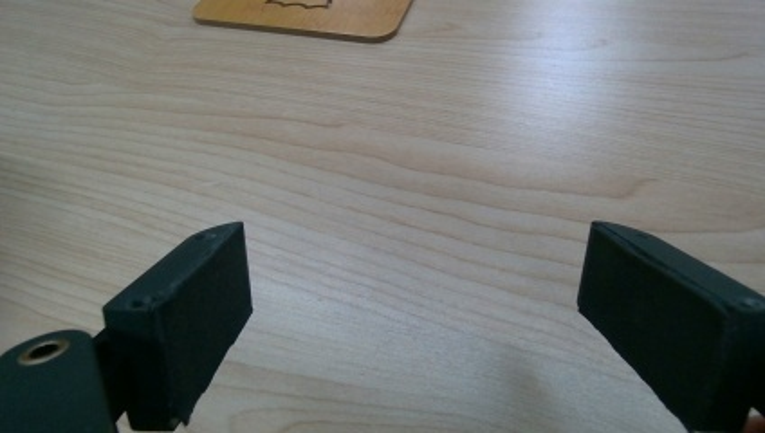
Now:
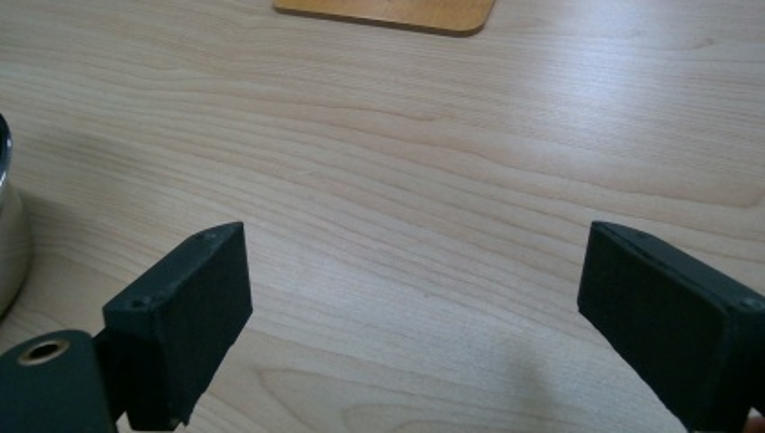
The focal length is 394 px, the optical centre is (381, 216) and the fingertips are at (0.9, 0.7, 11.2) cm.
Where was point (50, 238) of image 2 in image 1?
out of view
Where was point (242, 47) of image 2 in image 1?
[160, 60]
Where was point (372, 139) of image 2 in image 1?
[280, 148]
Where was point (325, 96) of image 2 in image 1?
[238, 106]
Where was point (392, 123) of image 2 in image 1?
[301, 131]
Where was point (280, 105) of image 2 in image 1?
[193, 117]
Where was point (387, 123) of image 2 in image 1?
[295, 131]
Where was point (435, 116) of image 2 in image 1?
[344, 122]
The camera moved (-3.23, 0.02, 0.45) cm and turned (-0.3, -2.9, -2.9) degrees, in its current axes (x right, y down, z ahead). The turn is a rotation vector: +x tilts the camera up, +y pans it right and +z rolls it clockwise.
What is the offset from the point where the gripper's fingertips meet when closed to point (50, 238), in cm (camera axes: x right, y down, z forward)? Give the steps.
Match in image 1: out of view, so can't triangulate
Estimated depth: about 16.7 cm
Right of the camera: about -14.2 cm
Down from the camera: about 1.0 cm
From the fingertips = (right, down, depth) - fingertips = (-14.2, 1.0, 16.7) - (0.9, 0.7, 11.2) = (-15.1, 0.3, 5.5) cm
Between the fingers? no
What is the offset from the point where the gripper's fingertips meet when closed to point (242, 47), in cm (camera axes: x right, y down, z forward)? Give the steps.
Match in image 1: (160, 60)
Lens distortion: small
With the camera's turn undone = (160, 60) rotated by (0.3, 2.9, 2.9) degrees = (193, 51)
Shift in x = 193 - 242 = -49 px
Pixels from centre = 193 - 381 = -188 px
Depth = (focal length * move right - pixels from centre * move ahead) / shift = (394 * (-3.23) - (-188) * 0.45) / (-49) = (-1272.62 - (-84.6)) / (-49) = -1188.02 / (-49) = 24.2 cm
Right of the camera = (x - centre x) * depth / focal length = (242 - 381) * 24.2 / 394 = -8.5 cm
Down from the camera = (y - centre y) * depth / focal length = (47 - 216) * 24.2 / 394 = -10.4 cm
From the fingertips = (right, down, depth) - fingertips = (-8.5, -10.4, 24.2) - (0.9, 0.7, 11.2) = (-9.4, -11.1, 13.0) cm
Between the fingers? no
